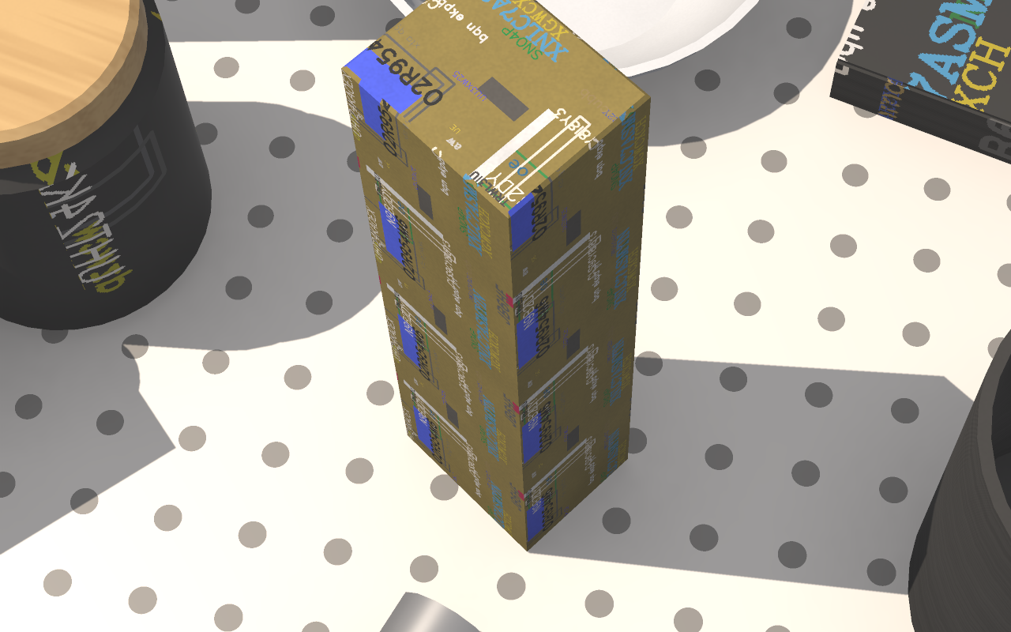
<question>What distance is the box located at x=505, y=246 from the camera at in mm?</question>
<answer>391 mm</answer>
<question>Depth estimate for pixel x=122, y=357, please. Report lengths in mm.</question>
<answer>569 mm</answer>
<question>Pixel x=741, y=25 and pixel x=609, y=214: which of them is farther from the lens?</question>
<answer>pixel x=741, y=25</answer>
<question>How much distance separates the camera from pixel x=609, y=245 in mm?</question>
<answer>428 mm</answer>
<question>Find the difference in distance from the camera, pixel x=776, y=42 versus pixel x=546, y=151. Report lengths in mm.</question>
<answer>224 mm</answer>
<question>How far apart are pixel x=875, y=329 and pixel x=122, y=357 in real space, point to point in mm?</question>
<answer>207 mm</answer>
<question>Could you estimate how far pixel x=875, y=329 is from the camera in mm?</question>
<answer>566 mm</answer>
